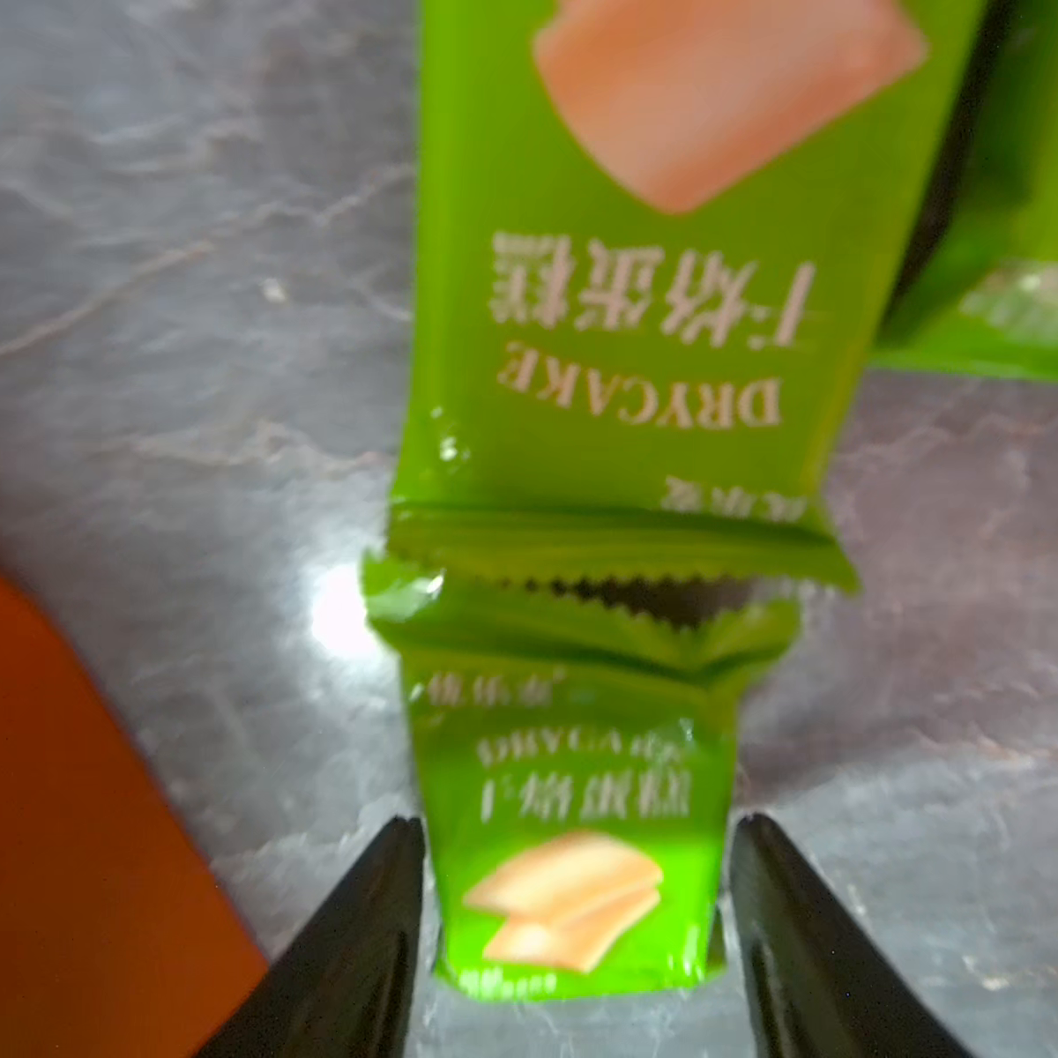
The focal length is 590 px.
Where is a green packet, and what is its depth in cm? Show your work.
Pixel: (678, 160)
Endpoints: (416, 268), (885, 298)
Apparent size = sqrt((885 - 416)^2 + (298 - 268)^2) = 470 px
Real size: about 4.3 cm
Depth = focal length * real size / apparent size = 590 * 4.3 / 470 = 5.4 cm
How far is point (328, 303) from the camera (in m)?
0.068
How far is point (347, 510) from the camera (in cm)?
7.9
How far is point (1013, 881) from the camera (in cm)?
11.0
